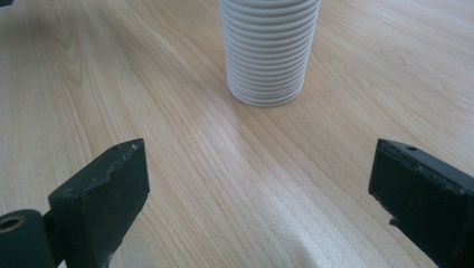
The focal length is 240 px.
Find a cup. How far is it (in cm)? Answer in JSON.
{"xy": [268, 26], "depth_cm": 15.7}
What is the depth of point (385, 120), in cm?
20.3
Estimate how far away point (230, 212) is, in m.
0.165
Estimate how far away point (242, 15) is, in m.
0.155
